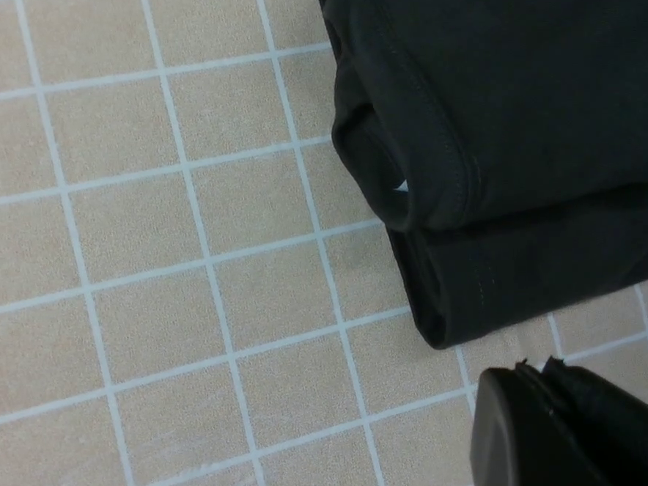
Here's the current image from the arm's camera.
**How much deeper does pixel x=312, y=35 sit in the image than pixel x=82, y=480 (inches)? Leave out the unit.**
1.8

